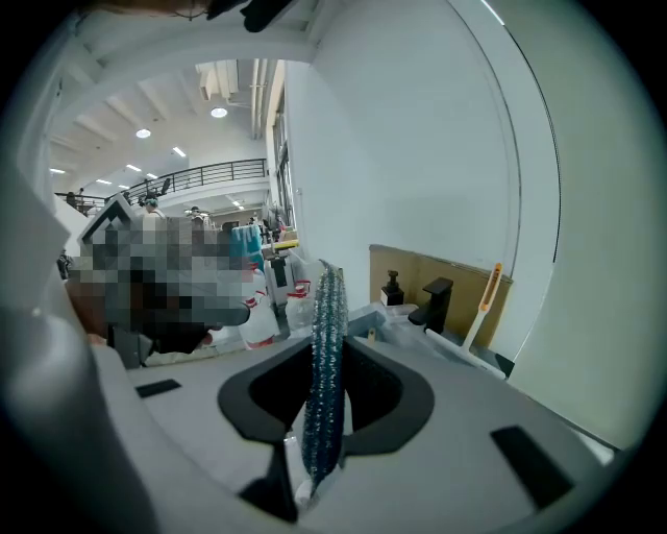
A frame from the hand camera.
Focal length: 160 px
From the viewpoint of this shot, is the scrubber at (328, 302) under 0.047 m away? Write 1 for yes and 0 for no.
0
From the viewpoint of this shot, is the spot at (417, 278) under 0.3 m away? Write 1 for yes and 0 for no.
0
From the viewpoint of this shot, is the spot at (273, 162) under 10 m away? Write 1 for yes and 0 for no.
1
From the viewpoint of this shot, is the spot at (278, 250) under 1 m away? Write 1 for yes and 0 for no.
0
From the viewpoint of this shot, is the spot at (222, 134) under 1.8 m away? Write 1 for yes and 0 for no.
0
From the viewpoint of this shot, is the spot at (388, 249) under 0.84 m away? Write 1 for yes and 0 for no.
1
